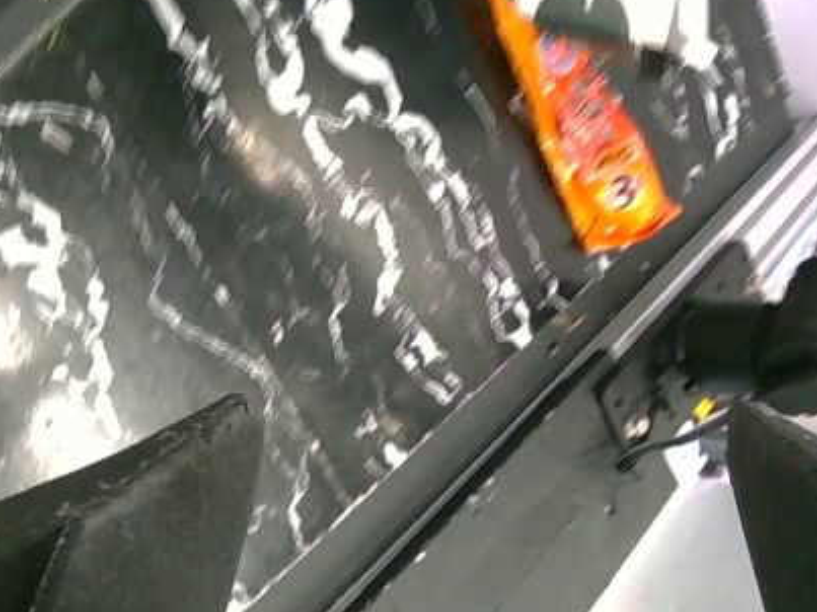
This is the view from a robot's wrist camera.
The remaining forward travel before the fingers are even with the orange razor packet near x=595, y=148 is 294 mm.
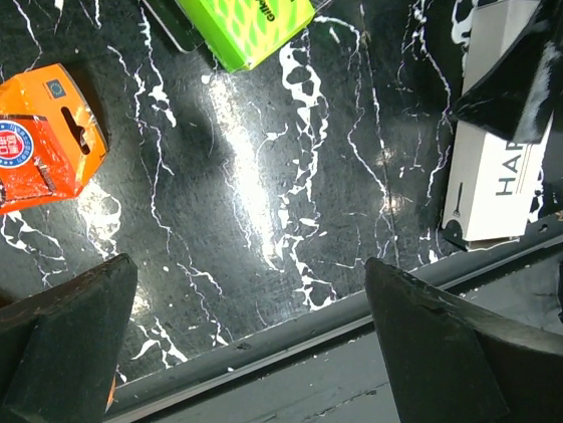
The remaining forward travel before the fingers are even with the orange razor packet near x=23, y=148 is 83 mm.
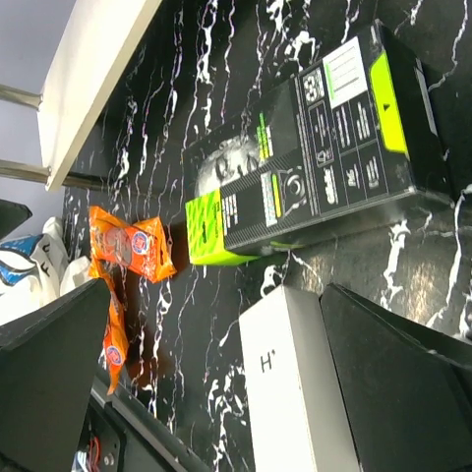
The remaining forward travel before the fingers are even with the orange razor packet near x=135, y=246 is 195 mm.
